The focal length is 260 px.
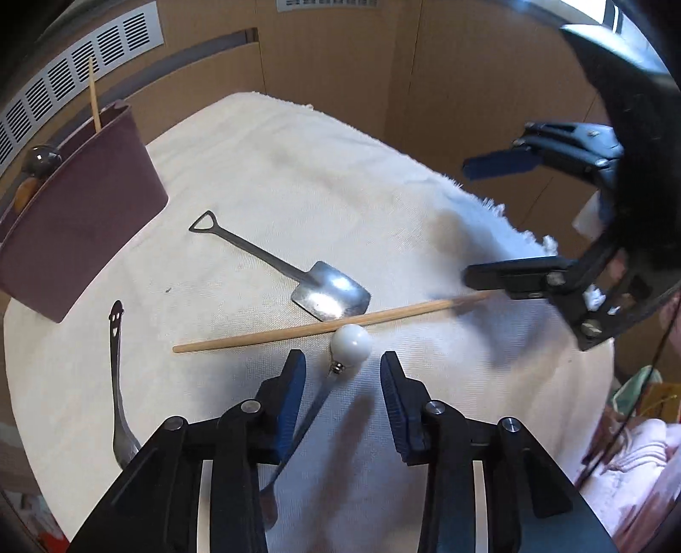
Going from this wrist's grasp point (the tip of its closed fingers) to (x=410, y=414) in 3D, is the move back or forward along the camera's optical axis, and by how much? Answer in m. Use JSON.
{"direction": "back", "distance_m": 0.055}

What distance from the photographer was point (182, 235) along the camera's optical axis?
17.4 centimetres

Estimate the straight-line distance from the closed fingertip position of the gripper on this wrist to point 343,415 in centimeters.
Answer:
3.2

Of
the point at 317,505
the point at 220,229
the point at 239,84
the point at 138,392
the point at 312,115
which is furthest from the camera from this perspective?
the point at 239,84

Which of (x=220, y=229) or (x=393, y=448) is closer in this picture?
(x=393, y=448)

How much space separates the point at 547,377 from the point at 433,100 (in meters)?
0.701

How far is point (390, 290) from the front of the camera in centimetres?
15.4

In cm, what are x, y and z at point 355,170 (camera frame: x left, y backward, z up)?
(-1.1, -20.0, 9.5)

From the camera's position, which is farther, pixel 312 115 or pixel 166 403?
pixel 312 115

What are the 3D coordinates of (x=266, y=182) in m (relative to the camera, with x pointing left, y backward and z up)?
(0.061, -0.197, 0.085)

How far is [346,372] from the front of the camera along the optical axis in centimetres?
13.2

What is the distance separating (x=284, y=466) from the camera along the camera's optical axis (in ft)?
0.353

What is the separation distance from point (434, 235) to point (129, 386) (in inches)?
9.15

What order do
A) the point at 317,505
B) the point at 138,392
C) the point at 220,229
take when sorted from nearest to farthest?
the point at 317,505 < the point at 138,392 < the point at 220,229

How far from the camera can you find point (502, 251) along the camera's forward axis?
0.550 ft

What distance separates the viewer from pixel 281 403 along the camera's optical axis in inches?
3.09

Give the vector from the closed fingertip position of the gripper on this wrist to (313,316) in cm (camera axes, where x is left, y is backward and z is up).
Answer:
(1.5, -1.5, 1.8)

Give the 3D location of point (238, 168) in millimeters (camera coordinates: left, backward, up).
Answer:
(93, -208, 107)

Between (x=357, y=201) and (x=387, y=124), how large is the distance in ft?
2.277

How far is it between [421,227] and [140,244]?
224 millimetres

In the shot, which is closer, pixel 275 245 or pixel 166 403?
pixel 166 403

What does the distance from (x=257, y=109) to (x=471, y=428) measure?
362 millimetres

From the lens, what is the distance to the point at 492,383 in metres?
0.127

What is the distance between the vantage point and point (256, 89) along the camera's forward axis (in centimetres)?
33.0

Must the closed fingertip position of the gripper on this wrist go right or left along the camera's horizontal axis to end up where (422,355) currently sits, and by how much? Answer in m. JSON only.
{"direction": "right", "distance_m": 0.045}

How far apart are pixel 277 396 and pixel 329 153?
20.2 cm

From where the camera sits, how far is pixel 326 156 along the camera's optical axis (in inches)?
8.24
